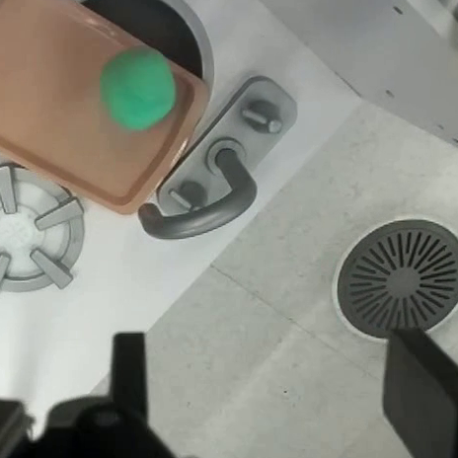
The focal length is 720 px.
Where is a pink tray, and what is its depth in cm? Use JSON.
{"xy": [38, 86], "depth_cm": 67.4}
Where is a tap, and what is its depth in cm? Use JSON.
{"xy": [243, 190], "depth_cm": 57.2}
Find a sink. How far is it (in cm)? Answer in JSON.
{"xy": [148, 14], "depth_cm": 64.9}
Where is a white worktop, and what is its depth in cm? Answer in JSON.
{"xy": [137, 270], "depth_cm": 75.6}
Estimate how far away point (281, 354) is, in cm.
129.9
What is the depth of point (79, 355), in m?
0.798
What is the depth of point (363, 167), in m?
1.145
